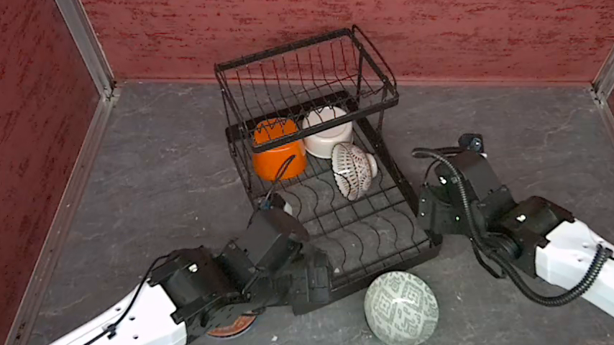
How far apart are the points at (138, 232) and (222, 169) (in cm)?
20.1
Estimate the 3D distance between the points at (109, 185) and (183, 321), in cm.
64.7
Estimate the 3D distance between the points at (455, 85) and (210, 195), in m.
0.623
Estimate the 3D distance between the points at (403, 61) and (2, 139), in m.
0.825
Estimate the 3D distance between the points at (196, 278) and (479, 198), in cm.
33.9
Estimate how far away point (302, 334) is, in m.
0.868
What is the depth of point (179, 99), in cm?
121.4
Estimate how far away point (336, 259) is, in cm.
95.2
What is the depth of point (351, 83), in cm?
97.2
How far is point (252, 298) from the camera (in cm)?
57.6
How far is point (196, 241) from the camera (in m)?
0.977
